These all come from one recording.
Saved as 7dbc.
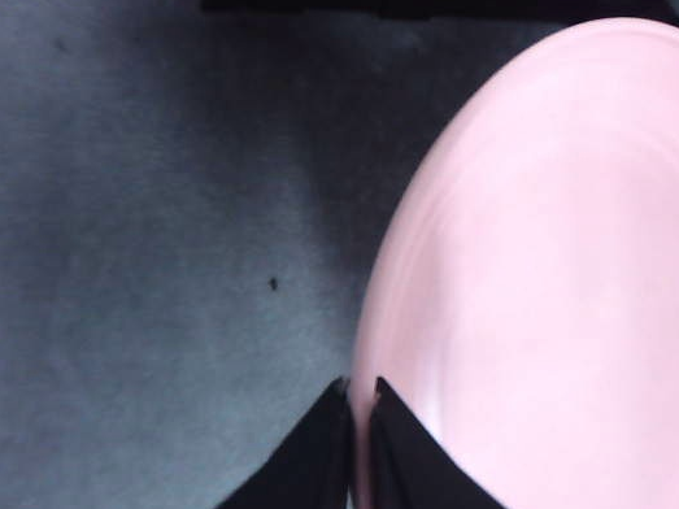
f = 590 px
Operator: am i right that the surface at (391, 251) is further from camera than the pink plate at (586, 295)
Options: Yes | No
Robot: No
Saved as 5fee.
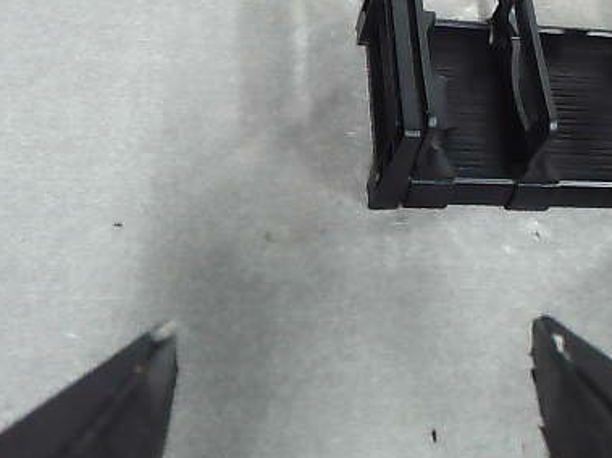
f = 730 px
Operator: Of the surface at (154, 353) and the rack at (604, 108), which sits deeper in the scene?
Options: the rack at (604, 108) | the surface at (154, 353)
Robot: the rack at (604, 108)
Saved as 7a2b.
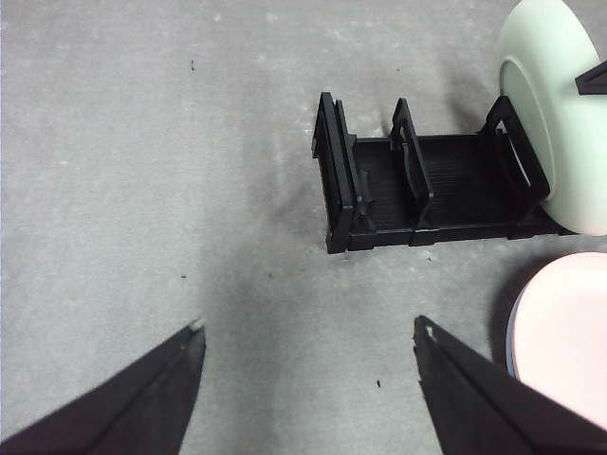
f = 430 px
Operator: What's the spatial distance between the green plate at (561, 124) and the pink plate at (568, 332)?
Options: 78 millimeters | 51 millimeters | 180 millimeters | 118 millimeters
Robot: 180 millimeters
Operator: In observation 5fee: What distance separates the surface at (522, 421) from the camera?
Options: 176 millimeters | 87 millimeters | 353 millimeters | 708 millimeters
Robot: 353 millimeters
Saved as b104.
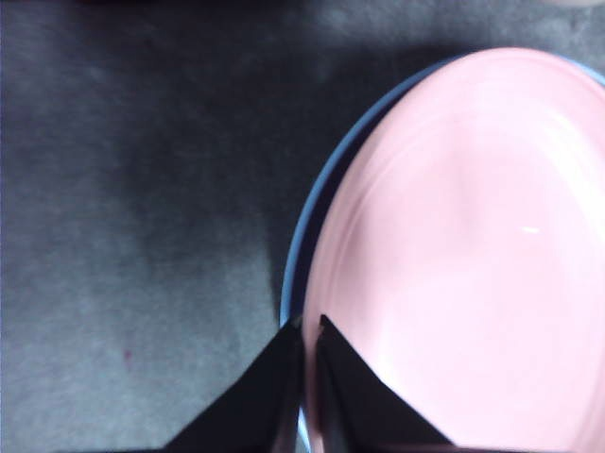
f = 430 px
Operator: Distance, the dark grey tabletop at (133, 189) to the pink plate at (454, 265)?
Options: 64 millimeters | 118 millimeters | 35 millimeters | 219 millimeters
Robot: 118 millimeters
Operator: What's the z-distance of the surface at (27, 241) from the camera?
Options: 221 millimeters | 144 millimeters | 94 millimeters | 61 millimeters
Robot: 144 millimeters
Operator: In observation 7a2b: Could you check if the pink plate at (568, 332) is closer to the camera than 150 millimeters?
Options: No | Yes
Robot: No
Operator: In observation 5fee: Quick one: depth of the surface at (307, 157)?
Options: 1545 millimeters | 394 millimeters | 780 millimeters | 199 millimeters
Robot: 394 millimeters
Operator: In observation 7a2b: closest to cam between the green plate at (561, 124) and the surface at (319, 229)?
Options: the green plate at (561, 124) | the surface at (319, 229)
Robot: the green plate at (561, 124)
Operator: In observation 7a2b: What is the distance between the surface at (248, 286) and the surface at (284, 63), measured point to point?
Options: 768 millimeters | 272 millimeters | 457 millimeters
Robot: 272 millimeters
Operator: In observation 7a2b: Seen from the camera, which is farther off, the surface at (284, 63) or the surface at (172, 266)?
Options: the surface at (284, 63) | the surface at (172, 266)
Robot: the surface at (284, 63)
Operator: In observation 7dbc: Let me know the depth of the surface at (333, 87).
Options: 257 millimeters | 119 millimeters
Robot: 257 millimeters
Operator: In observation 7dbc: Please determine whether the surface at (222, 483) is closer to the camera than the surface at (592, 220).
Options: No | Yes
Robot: No
